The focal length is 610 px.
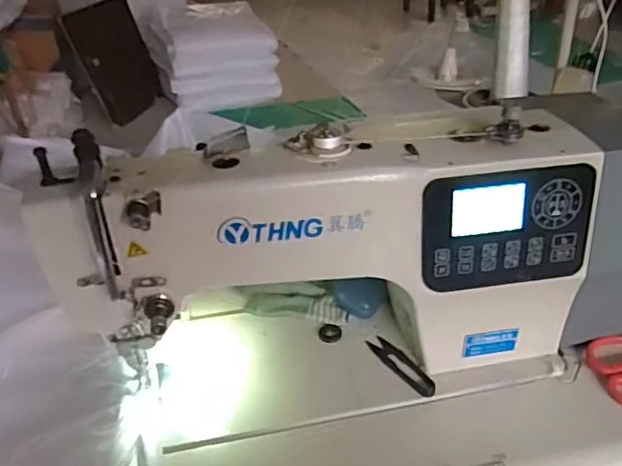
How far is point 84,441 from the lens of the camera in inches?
20.30

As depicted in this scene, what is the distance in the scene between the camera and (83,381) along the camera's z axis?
1.902ft

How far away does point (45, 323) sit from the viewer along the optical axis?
634mm

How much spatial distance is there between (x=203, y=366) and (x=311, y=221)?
0.748ft

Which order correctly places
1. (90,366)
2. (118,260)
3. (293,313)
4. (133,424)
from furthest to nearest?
(293,313)
(90,366)
(133,424)
(118,260)

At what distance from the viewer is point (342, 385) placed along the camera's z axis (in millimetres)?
590

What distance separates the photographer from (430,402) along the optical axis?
1.804ft

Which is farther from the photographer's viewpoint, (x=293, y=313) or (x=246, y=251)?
(x=293, y=313)

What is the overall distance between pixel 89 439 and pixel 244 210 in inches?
9.51

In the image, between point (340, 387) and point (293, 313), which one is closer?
point (340, 387)

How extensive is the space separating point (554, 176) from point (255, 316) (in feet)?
1.14

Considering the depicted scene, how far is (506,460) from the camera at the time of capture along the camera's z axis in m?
0.51

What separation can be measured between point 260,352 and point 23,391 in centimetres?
22.1

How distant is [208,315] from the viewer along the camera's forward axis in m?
0.69

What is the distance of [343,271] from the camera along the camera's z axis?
0.51 metres

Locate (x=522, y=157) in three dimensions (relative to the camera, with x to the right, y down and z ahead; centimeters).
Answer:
(17.1, -6.1, 48.6)

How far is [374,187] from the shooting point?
478 millimetres

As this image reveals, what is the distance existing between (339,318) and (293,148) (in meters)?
0.23

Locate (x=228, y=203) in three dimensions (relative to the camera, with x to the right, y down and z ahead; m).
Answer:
(-0.062, -0.022, 0.467)

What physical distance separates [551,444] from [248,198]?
1.127 feet

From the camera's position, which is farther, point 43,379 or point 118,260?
point 43,379

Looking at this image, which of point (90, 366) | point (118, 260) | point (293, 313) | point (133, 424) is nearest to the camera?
point (118, 260)

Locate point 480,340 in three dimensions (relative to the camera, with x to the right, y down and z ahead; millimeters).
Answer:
(164, 104, 574)
